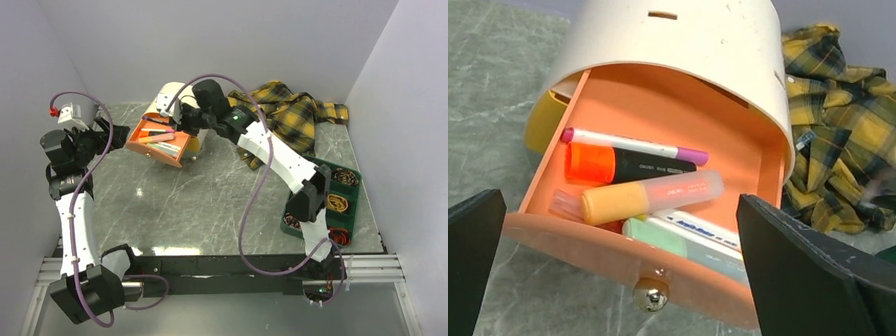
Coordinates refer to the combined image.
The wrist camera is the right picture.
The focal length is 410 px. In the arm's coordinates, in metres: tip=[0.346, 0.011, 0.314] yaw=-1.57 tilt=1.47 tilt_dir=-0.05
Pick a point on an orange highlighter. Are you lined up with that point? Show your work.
Orange highlighter: at (589, 161)
Spot straight below the gripper: (486, 330)
Error right in the image ≈ 0.022 m
Error up in the image ≈ 0.083 m
Image right, in the arm's axes = (cos(yaw), sin(yaw)) = (cos(-1.57), sin(-1.57)) = (0.001, -1.000)
Image up, in the arm's axes = (-sin(yaw), cos(yaw)) = (1.000, 0.001)
Move = error right · image right + error up · image up = 0.022 · (0.001, -1.000) + 0.083 · (1.000, 0.001) = (0.083, -0.022) m
New position = tip + move = (0.346, 0.011) + (0.083, -0.022) = (0.429, -0.011) m
Distance to move = √(0.083² + (-0.022)²) = 0.086 m
Lined up (within 0.02 m)? 0.086 ≥ 0.02, so no
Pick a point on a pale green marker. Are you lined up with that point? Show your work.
Pale green marker: at (679, 244)
Spot straight below the gripper: (486, 330)
Error right in the image ≈ 0.091 m
Error up in the image ≈ 0.035 m
Image right, in the arm's axes = (cos(yaw), sin(yaw)) = (cos(-1.57), sin(-1.57)) = (0.001, -1.000)
Image up, in the arm's axes = (-sin(yaw), cos(yaw)) = (1.000, 0.001)
Move = error right · image right + error up · image up = 0.091 · (0.001, -1.000) + 0.035 · (1.000, 0.001) = (0.035, -0.091) m
New position = tip + move = (0.346, 0.011) + (0.035, -0.091) = (0.381, -0.080) m
Distance to move = √(0.035² + (-0.091)²) = 0.097 m
Lined up (within 0.02 m)? 0.097 ≥ 0.02, so no
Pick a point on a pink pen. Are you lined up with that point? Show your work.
Pink pen: at (637, 145)
Spot straight below the gripper: (486, 330)
Error right in the image ≈ 0.059 m
Error up in the image ≈ 0.108 m
Image right, in the arm's axes = (cos(yaw), sin(yaw)) = (cos(-1.57), sin(-1.57)) = (0.001, -1.000)
Image up, in the arm's axes = (-sin(yaw), cos(yaw)) = (1.000, 0.001)
Move = error right · image right + error up · image up = 0.059 · (0.001, -1.000) + 0.108 · (1.000, 0.001) = (0.108, -0.059) m
New position = tip + move = (0.346, 0.011) + (0.108, -0.059) = (0.454, -0.048) m
Distance to move = √(0.108² + (-0.059)²) = 0.123 m
Lined up (within 0.02 m)? 0.123 ≥ 0.02, so no
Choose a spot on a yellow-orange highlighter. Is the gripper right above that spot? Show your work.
Yellow-orange highlighter: at (647, 199)
Spot straight below the gripper: (486, 330)
Error right in the image ≈ 0.064 m
Error up in the image ≈ 0.061 m
Image right, in the arm's axes = (cos(yaw), sin(yaw)) = (cos(-1.57), sin(-1.57)) = (0.001, -1.000)
Image up, in the arm's axes = (-sin(yaw), cos(yaw)) = (1.000, 0.001)
Move = error right · image right + error up · image up = 0.064 · (0.001, -1.000) + 0.061 · (1.000, 0.001) = (0.061, -0.064) m
New position = tip + move = (0.346, 0.011) + (0.061, -0.064) = (0.407, -0.053) m
Distance to move = √(0.061² + (-0.064)²) = 0.088 m
Lined up (within 0.02 m)? 0.088 ≥ 0.02, so no
